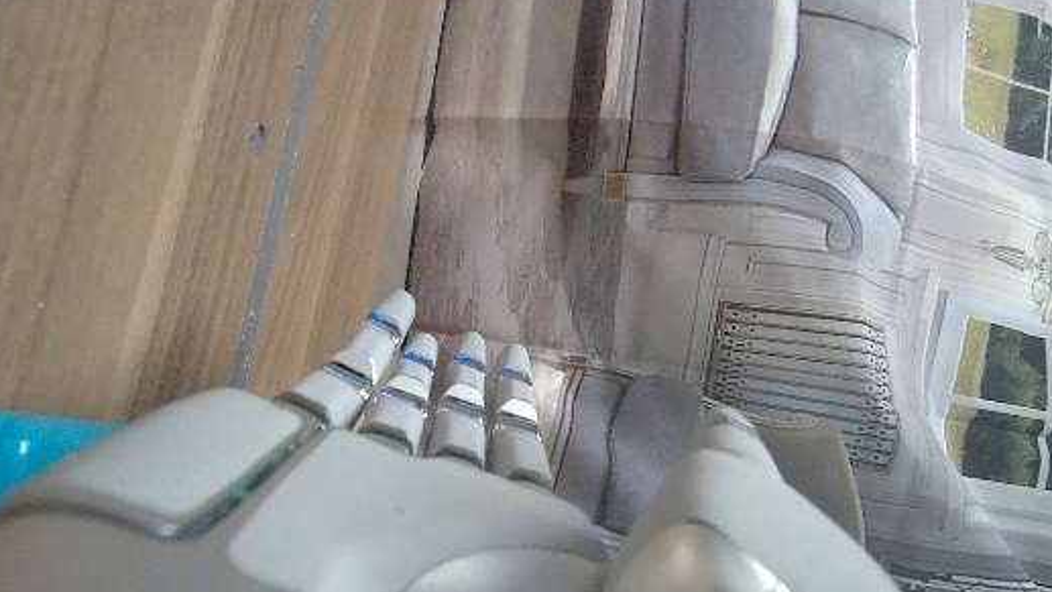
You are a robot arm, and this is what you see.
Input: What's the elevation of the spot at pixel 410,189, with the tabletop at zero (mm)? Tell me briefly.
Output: It's 16 mm up.
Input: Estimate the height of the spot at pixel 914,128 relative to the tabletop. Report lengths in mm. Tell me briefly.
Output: Its height is 545 mm.
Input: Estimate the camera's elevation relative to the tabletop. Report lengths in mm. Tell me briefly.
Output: It's 123 mm up.
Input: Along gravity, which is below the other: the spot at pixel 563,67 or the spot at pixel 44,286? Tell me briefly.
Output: The spot at pixel 44,286 is lower.
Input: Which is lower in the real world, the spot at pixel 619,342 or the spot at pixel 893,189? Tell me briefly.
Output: The spot at pixel 619,342 is lower.
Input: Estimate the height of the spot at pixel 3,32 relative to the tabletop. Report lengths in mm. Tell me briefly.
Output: Its height is 0 mm.
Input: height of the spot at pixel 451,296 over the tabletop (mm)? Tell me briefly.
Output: It's 83 mm up.
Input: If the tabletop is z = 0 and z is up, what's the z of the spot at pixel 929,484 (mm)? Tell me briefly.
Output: It's 596 mm up.
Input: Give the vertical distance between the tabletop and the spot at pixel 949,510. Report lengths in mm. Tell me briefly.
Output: It's 623 mm up.
